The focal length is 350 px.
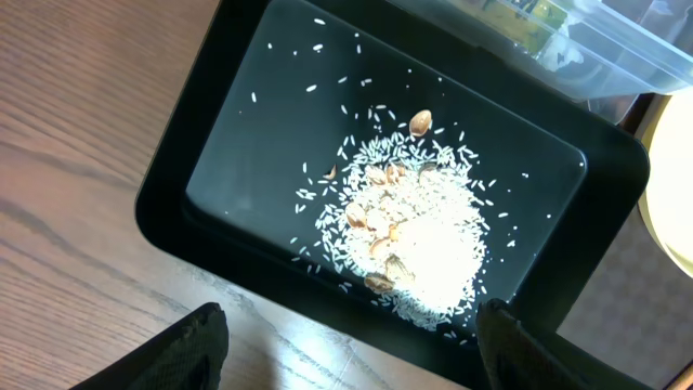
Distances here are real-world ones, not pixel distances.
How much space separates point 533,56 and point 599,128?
0.059 meters

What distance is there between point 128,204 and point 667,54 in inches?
12.34

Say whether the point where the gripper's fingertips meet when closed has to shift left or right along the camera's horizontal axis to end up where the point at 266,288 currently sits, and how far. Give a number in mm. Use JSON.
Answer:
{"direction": "left", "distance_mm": 52}

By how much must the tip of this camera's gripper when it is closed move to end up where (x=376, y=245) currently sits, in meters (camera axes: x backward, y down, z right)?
(-0.156, 0.001, 0.020)

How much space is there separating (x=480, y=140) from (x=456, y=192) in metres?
0.040

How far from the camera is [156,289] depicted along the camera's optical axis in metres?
0.260

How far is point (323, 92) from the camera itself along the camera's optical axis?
237 millimetres

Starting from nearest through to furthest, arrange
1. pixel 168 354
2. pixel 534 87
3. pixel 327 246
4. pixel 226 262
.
pixel 168 354 → pixel 534 87 → pixel 226 262 → pixel 327 246

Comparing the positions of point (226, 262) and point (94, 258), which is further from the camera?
point (94, 258)

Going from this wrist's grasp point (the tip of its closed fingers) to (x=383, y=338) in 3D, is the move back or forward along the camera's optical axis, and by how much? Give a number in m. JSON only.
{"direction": "forward", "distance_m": 0.141}

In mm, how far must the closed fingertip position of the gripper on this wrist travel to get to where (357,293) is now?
169

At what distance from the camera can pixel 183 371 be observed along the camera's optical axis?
7.5 centimetres

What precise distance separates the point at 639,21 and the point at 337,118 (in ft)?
0.684

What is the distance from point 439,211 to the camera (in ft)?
0.817

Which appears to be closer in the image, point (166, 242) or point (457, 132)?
point (166, 242)

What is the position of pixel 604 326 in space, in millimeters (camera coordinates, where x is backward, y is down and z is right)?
(-269, 101, 197)

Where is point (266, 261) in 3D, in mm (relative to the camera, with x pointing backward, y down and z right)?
(-252, 47, -59)

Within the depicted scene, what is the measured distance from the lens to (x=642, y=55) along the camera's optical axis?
151mm

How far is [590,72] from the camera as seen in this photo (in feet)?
0.631

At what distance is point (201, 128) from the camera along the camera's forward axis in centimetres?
23.0

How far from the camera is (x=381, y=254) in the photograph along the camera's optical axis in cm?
25.3

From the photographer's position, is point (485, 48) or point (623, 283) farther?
point (623, 283)

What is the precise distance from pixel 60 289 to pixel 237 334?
0.440 feet

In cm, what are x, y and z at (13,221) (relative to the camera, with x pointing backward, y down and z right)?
(-24.8, 1.8, -24.0)

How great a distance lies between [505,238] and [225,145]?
21.0cm

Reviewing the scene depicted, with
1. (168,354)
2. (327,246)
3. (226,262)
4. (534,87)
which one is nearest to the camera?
(168,354)

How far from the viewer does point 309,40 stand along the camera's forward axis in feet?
0.760
